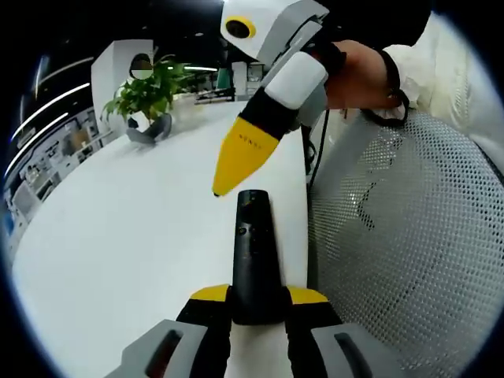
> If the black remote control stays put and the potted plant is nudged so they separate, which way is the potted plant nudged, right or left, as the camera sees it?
left
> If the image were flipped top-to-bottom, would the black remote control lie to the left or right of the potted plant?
right
